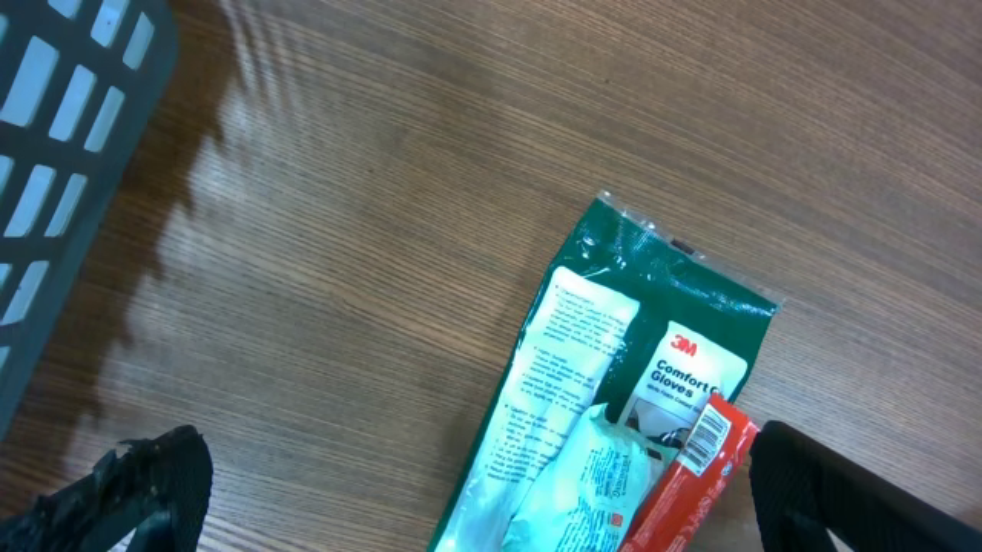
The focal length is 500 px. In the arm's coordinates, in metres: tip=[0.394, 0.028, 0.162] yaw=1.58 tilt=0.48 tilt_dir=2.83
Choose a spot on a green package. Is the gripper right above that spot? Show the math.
Green package: at (642, 331)
Where the gripper would land: (437, 339)
Offset right in the picture ~ 0.110 m
Offset up in the picture ~ 0.005 m
Picture right, in the arm's axes = (cos(yaw), sin(yaw)) = (cos(1.58), sin(1.58)) = (-0.009, 1.000)
Picture up, in the arm's axes = (-sin(yaw), cos(yaw)) = (-1.000, -0.009)
Move = offset right * picture right + offset up * picture up = 0.110 * (-0.009, 1.000) + 0.005 * (-1.000, -0.009) = (-0.006, 0.110) m
New position = tip + move = (0.394, 0.028) + (-0.006, 0.110) = (0.388, 0.138) m
Length of the move = sqrt((-0.006)**2 + 0.110**2) = 0.110 m
Lined up (within 0.02 m)? 0.110 >= 0.02, so no
